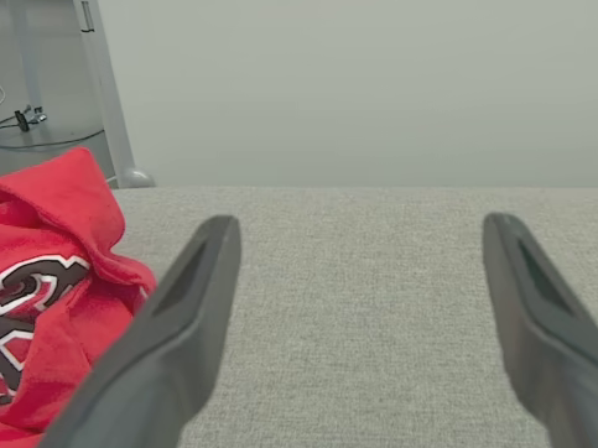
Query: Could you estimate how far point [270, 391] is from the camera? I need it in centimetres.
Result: 29.5cm from the camera.
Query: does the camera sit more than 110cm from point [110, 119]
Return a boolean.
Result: false
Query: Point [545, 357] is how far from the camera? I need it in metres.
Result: Depth: 0.078m.
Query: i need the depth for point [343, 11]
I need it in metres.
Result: Its depth is about 0.624m.
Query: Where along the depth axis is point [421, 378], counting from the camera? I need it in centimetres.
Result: Its depth is about 29.2cm.
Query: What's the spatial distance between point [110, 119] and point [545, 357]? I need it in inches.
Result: That's roughly 28.8in.
